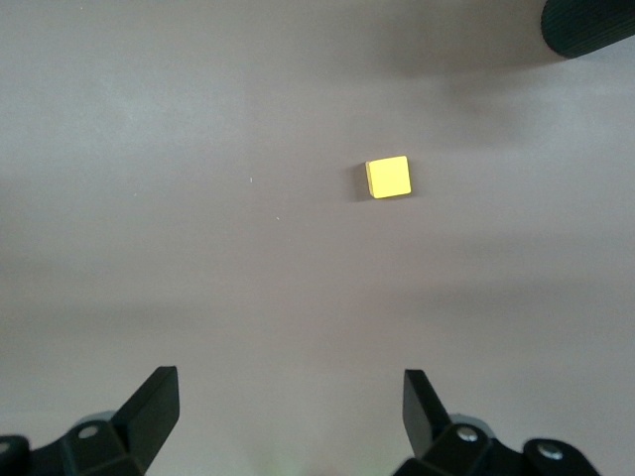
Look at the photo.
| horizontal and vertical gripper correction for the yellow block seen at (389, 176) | right 10.5 cm, up 10.3 cm |
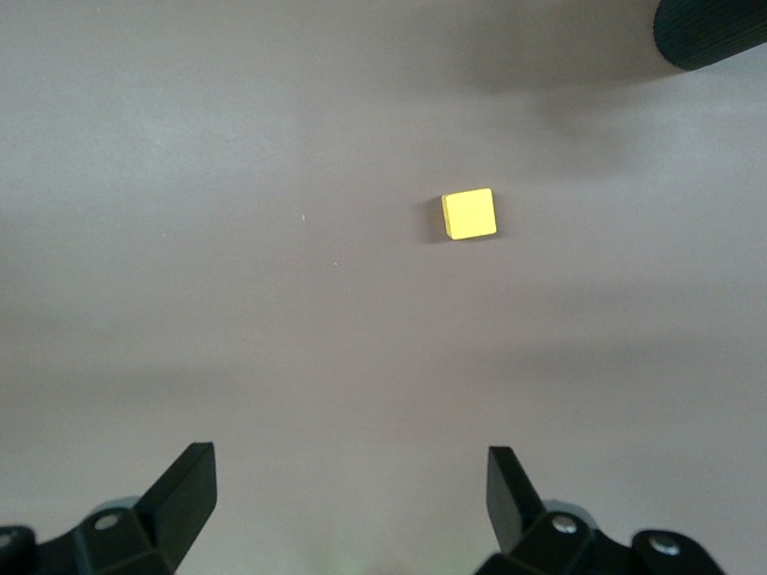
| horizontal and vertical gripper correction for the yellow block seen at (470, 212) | right 10.5 cm, up 10.3 cm |
